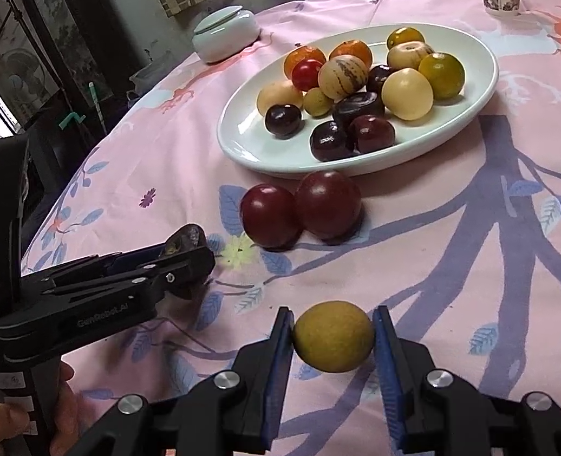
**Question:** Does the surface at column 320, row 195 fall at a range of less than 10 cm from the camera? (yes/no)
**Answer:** no

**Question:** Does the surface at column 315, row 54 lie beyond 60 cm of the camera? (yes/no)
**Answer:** no

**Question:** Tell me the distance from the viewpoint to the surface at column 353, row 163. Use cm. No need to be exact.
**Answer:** about 19 cm

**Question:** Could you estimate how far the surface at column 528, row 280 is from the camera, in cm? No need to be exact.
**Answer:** about 13 cm

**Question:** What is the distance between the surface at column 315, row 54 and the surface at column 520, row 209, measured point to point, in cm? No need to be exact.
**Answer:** about 26 cm

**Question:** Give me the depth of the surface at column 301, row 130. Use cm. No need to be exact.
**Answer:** about 29 cm

